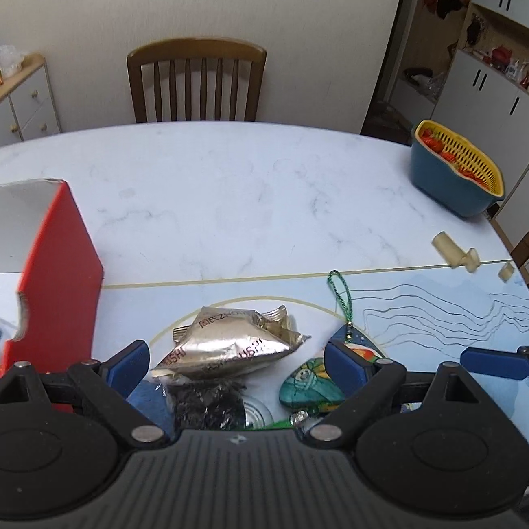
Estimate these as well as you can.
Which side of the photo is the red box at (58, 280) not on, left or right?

Right

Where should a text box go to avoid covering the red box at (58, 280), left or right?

Right

